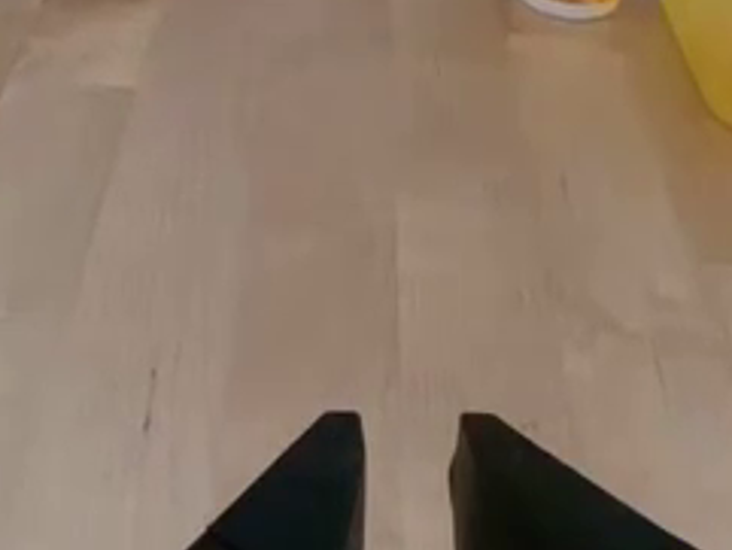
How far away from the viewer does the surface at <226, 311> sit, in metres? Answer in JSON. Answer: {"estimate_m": 0.284}
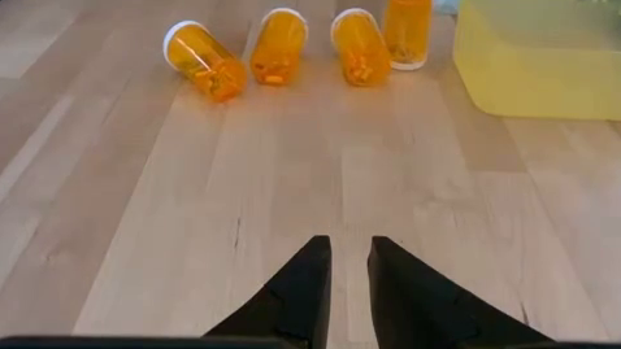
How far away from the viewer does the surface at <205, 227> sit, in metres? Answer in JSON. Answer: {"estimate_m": 0.263}
